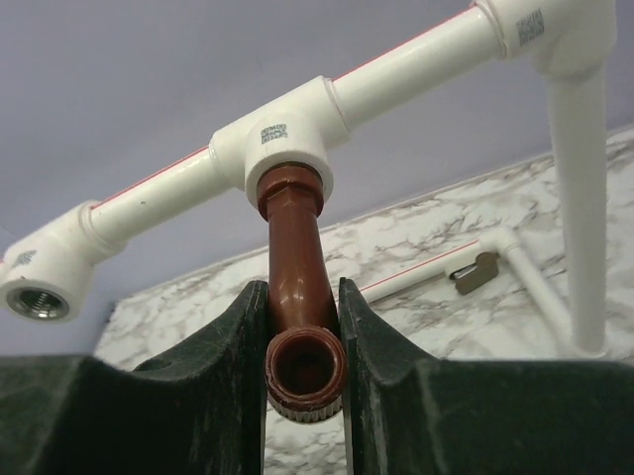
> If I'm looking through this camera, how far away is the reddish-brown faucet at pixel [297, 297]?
About 11.7 centimetres.
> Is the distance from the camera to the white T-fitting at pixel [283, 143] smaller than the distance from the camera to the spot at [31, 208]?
Yes.
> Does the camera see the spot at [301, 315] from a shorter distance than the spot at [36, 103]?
Yes.
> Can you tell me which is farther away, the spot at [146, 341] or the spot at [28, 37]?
The spot at [146, 341].
